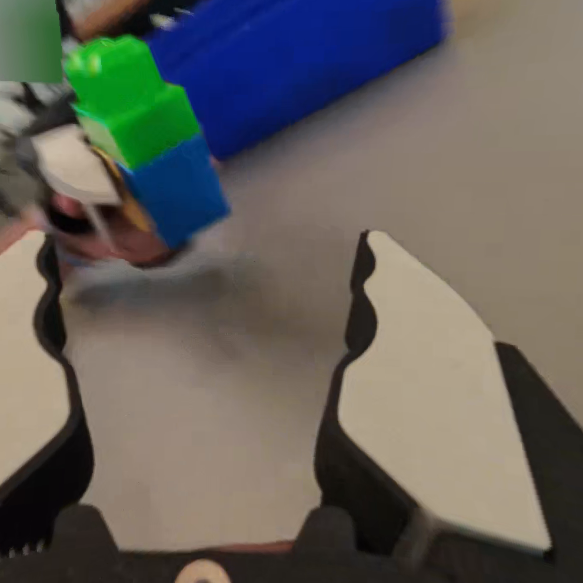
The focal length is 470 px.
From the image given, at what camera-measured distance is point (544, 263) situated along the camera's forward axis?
25.5cm

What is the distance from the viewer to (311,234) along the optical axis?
33.8 cm

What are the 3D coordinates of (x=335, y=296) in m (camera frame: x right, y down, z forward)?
(0.022, 0.002, 0.291)

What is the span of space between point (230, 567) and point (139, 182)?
0.478ft

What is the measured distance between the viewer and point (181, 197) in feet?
0.593

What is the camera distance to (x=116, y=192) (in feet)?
0.624

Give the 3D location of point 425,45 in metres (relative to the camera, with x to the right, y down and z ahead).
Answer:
(0.114, -0.222, 0.440)

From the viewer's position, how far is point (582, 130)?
0.305m

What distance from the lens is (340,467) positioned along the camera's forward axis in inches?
2.95

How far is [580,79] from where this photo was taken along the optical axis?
33.5cm

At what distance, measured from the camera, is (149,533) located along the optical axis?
231 mm

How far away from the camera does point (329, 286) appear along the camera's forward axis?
29.8 centimetres

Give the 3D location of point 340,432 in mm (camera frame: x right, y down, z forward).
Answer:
(6, 21, 74)
